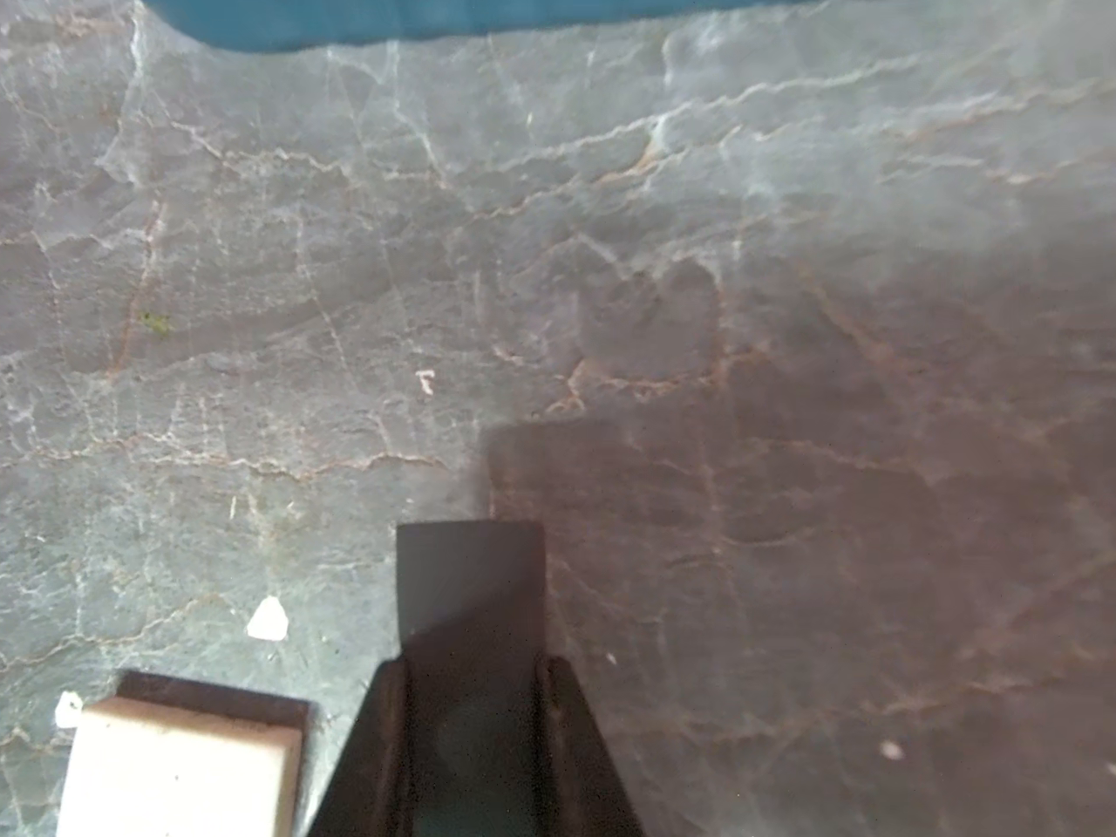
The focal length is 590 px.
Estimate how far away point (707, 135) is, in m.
0.135
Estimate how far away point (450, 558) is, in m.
0.094
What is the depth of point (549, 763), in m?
0.075
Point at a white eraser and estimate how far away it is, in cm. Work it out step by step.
Position in the image: (178, 799)
Endpoints: (66, 779), (291, 819)
Span in pixels = √((291 − 66)² + (819 − 779)²) = 229 px
Physical span ≈ 4.6 cm
Distance from the camera = focal length × physical span ÷ span in pixels = 590 × 4.6 ÷ 229 = 11.9 cm
